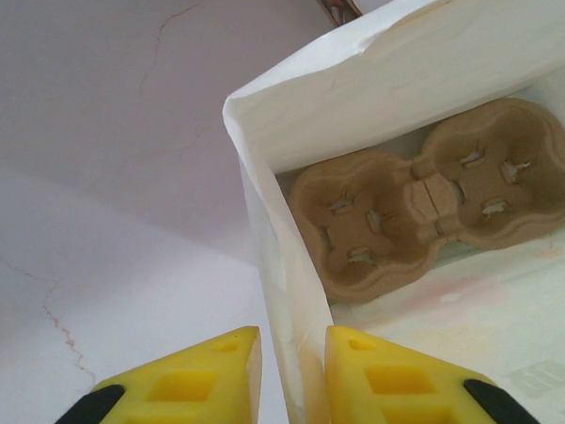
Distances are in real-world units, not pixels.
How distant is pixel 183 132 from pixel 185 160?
0.083 feet

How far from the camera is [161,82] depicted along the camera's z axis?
0.328 metres

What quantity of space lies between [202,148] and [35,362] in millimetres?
243

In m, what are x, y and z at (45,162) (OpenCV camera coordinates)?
(-0.213, -0.045, 0.331)

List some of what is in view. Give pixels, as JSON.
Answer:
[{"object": "bag", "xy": [380, 85]}]

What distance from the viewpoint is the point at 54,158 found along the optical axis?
0.331 metres

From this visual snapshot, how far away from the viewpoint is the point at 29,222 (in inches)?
13.04

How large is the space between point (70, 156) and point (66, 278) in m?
0.109

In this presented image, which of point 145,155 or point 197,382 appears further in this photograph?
point 145,155

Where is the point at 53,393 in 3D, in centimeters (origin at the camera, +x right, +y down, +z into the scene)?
(-20.4, 16.2, 33.0)

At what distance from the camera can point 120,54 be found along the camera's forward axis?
1.081 ft

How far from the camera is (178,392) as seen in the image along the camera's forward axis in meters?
0.071

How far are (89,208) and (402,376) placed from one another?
1.070 ft

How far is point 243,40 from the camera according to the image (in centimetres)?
32.6

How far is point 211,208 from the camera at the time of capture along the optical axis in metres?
0.326

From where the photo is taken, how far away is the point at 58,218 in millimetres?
331
